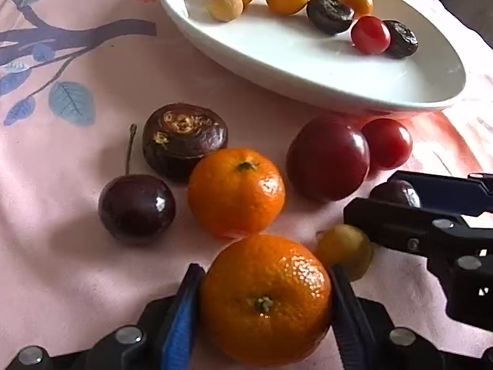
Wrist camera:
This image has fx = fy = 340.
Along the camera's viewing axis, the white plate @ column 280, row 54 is 9 inches out.
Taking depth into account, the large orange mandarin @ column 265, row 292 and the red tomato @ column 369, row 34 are 9 inches apart.
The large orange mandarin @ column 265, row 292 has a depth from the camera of 4 inches.
